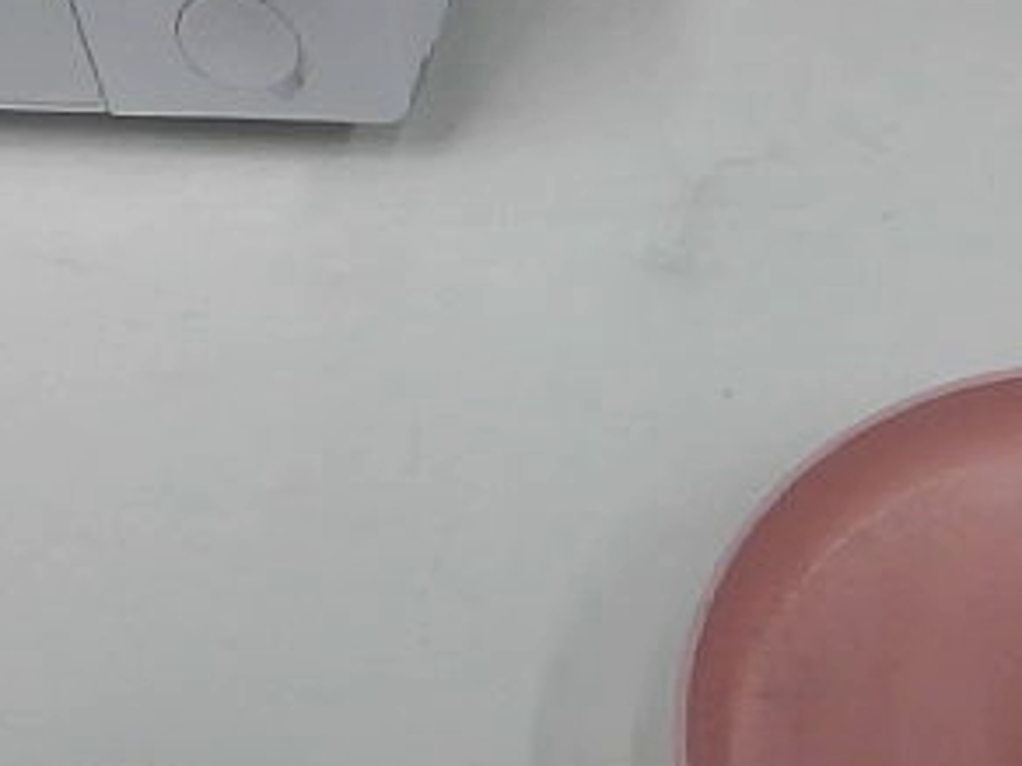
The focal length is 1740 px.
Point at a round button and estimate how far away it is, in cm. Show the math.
Position in the image: (232, 36)
Edges: (175, 34), (297, 45)
Span in pixels = √((297 − 175)² + (45 − 34)²) = 122 px
Real span ≈ 3.5 cm
Depth = focal length × real span / span in pixels = 1740 × 3.5 / 122 = 49.9 cm
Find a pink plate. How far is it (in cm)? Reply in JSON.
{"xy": [904, 634], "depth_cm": 41.3}
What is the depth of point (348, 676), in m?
0.417
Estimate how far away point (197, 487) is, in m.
0.457
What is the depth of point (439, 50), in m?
0.573
